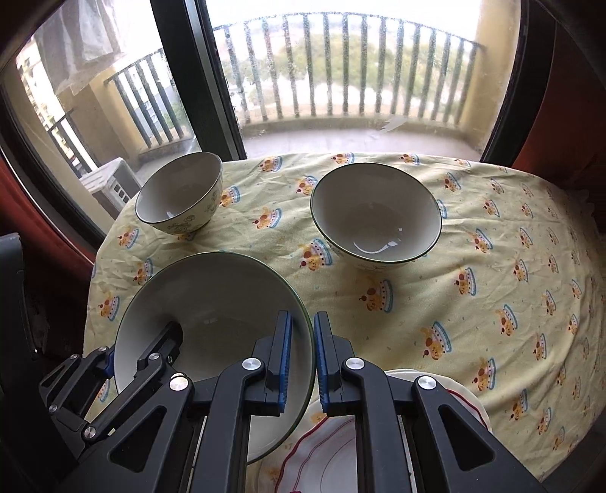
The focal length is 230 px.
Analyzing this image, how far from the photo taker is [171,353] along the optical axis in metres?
0.122

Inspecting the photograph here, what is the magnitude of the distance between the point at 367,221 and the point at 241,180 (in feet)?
0.675

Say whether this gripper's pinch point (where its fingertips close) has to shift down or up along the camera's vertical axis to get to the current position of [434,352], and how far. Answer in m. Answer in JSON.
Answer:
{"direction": "down", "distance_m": 0.058}

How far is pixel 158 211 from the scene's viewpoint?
0.881 feet

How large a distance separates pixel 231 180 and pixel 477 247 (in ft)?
1.238

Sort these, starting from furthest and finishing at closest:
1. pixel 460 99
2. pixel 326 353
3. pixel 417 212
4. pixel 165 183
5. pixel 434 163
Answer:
pixel 460 99 → pixel 434 163 → pixel 165 183 → pixel 417 212 → pixel 326 353

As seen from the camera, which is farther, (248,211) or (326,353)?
(248,211)

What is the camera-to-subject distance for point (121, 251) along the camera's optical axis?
0.286 meters

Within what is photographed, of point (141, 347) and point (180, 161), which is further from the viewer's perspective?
point (180, 161)

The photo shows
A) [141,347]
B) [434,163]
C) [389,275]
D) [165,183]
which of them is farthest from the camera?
[434,163]

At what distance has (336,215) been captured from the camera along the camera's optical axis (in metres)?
0.237

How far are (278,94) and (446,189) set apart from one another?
1.344 feet

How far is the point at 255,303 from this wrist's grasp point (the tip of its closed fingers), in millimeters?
31

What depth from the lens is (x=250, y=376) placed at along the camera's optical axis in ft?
0.234

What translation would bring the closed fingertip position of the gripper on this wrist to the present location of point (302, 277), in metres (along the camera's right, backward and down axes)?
(0.000, -0.122, -0.018)

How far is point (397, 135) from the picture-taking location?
509 mm

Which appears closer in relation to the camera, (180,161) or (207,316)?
(207,316)

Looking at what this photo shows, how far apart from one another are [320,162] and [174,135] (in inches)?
87.65

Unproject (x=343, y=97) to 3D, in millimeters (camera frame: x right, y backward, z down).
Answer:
(97, -438, -375)

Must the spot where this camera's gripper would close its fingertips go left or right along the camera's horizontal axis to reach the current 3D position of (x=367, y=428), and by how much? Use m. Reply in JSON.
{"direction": "right", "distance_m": 0.016}

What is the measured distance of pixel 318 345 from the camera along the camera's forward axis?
92 millimetres

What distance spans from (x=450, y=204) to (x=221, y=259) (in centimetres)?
32.4

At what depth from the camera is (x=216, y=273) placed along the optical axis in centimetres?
13.8

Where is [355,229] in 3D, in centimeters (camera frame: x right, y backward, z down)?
(5.9, -24.8, -3.4)

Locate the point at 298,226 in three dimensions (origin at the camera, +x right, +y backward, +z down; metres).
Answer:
(-0.003, -0.283, -0.041)

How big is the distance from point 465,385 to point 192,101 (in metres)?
0.636

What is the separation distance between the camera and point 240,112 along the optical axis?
47.0 cm
